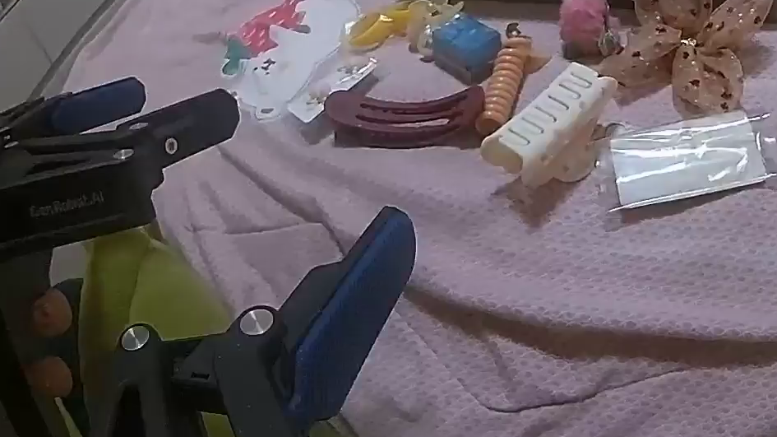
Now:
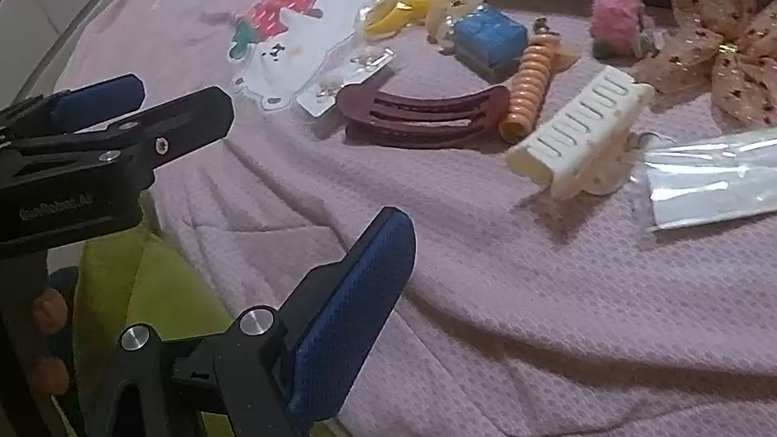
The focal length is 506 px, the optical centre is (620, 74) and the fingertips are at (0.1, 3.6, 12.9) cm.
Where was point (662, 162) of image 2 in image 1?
[625, 147]
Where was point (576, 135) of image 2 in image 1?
[544, 125]
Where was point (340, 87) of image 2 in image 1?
[328, 94]
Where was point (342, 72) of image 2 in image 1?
[330, 80]
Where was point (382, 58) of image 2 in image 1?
[367, 67]
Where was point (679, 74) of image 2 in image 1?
[641, 68]
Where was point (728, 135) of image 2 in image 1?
[688, 121]
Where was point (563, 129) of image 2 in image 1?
[532, 120]
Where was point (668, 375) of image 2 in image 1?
[635, 344]
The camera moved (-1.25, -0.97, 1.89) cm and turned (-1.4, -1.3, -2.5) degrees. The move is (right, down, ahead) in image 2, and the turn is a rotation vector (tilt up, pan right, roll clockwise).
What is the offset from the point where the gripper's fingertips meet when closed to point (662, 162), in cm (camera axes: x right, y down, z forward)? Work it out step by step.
Same point in image 1: (625, 147)
Lens distortion: small
Corrected for the turn = (625, 147) rotated by (1.4, 1.3, 2.5) degrees = (634, 135)
Shift in x = 634 − 662 = -28 px
Pixels from centre = 634 − 620 = 14 px
Depth = (focal length × move right − pixels from centre × move ahead) / shift = (506 × (-1.25) − 14 × 1.89) / (-28) = (-632.5 − 26.46) / (-28) = -658.96 / (-28) = 23.5 cm
Right of the camera = (x − centre x) × depth / focal length = (662 − 620) × 23.5 / 506 = 2.0 cm
Down from the camera = (y − centre y) × depth / focal length = (162 − 74) × 23.5 / 506 = 4.1 cm
Offset = (right, down, depth) − fingertips = (2.0, 4.1, 23.5) − (0.1, 3.6, 12.9) = (1.9, 0.5, 10.6) cm
Between the fingers? no
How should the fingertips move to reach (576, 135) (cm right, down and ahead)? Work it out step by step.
Same point in image 1: (544, 125)
Lens distortion: small
Corrected for the turn = (544, 125) rotated by (1.4, 1.3, 2.5) degrees = (554, 109)
Shift in y = 109 − 135 = -26 px
Pixels from centre = 109 − 74 = 35 px
Depth = (focal length × move down − pixels from centre × move ahead) / shift = (506 × (-0.97) − 35 × 1.89) / (-26) = (-490.82 − 66.15) / (-26) = -556.97 / (-26) = 21.4 cm
Right of the camera = (x − centre x) × depth / focal length = (576 − 620) × 21.4 / 506 = -1.9 cm
Down from the camera = (y − centre y) × depth / focal length = (135 − 74) × 21.4 / 506 = 2.6 cm
Offset = (right, down, depth) − fingertips = (-1.9, 2.6, 21.4) − (0.1, 3.6, 12.9) = (-2.0, -1.0, 8.5) cm
Between the fingers? no
